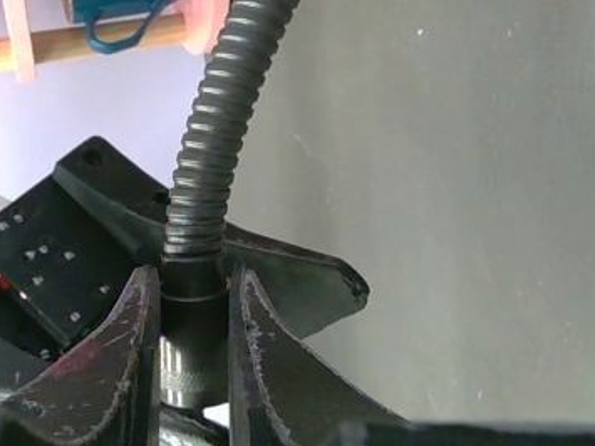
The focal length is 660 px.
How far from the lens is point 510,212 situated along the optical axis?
0.30m

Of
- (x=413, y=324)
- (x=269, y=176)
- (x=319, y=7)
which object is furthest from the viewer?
(x=269, y=176)

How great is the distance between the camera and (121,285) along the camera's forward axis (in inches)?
8.77

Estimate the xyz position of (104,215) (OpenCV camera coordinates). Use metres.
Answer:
(-0.068, -0.003, 0.227)

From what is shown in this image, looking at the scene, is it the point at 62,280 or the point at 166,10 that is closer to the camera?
the point at 62,280

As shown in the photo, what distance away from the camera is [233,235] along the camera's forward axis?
19.5 cm

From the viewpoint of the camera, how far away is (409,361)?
412 mm

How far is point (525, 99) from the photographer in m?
0.28

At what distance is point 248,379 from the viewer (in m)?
0.09

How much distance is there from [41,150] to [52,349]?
54.4cm

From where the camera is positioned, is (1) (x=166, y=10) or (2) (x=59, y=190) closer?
(2) (x=59, y=190)

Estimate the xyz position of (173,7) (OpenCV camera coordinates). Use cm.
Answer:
(-12.4, -21.6, 63.9)

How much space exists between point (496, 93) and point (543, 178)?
4.3cm

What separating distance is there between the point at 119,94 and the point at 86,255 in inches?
21.01

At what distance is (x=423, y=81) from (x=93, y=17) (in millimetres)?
329

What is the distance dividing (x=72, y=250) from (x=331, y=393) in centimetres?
16.2

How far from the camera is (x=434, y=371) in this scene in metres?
0.39

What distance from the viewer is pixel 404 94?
0.36m

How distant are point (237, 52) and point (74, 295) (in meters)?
0.12

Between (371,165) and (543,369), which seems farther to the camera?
(371,165)

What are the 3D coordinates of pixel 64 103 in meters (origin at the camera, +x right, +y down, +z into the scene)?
(-0.256, -0.132, 0.695)

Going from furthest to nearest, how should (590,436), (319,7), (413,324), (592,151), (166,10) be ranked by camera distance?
(166,10) > (319,7) > (413,324) > (592,151) > (590,436)

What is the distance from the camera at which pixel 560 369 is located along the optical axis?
291 millimetres
